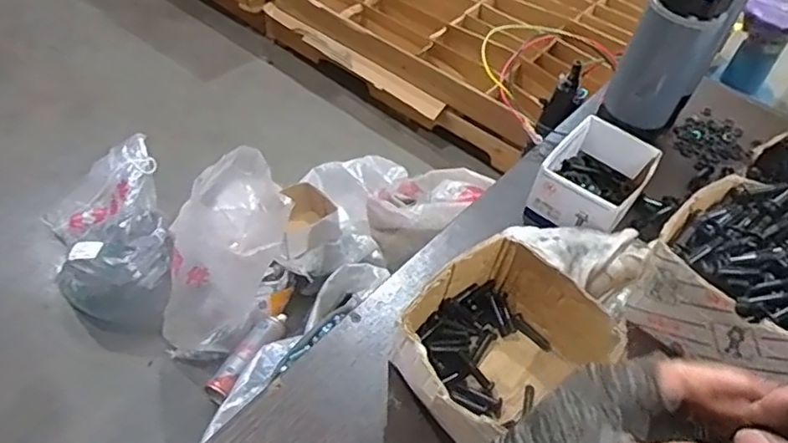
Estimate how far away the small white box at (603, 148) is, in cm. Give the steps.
Edge pixels: (608, 122), (553, 225)
True size ≈ 12.1 cm
Size in the image = √((608 - 553)² + (225 - 122)²) = 117 px
Focal length ≈ 600 px
Depth = focal length × true size / size in the image = 600 × 12.1 / 117 = 62.1 cm
